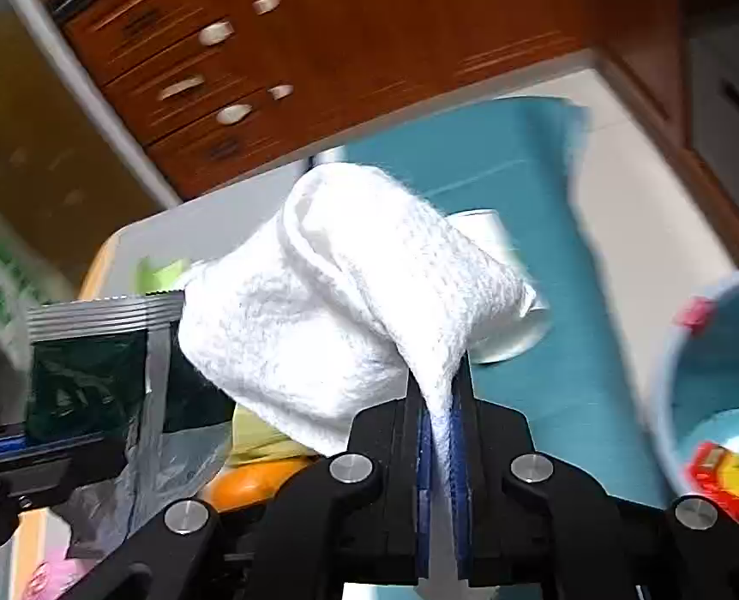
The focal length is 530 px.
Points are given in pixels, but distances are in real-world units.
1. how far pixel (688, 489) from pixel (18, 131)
1639 millimeters
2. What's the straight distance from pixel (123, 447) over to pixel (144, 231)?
561 millimeters
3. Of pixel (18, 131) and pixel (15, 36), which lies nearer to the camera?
pixel (15, 36)
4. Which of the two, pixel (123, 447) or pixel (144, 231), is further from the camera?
pixel (144, 231)
